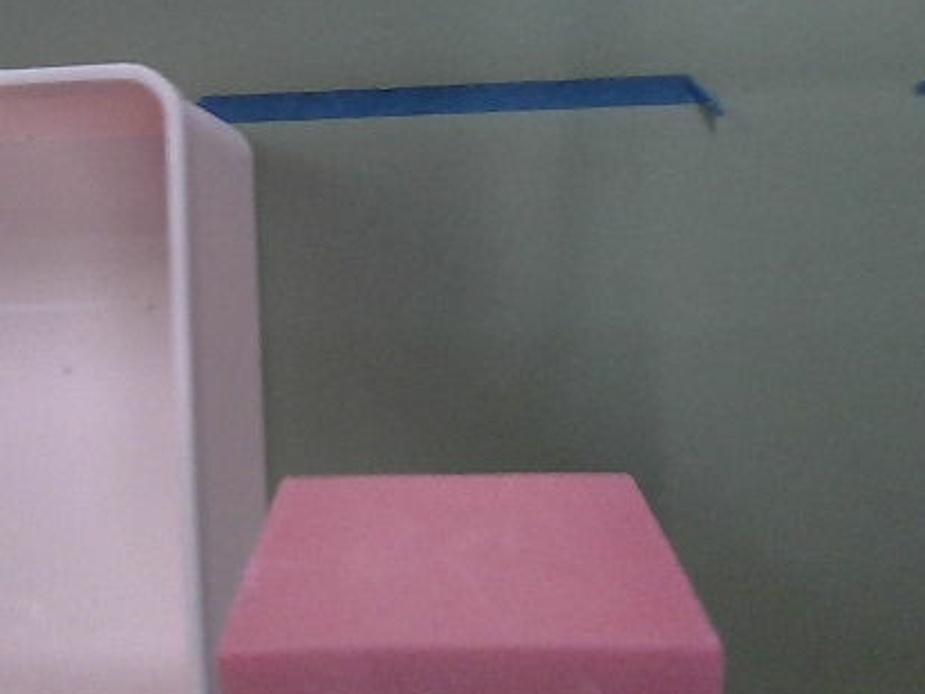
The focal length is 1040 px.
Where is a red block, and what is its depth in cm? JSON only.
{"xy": [493, 616], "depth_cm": 13.7}
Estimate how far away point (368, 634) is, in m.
0.134
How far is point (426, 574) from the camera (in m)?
0.148
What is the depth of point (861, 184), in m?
0.337
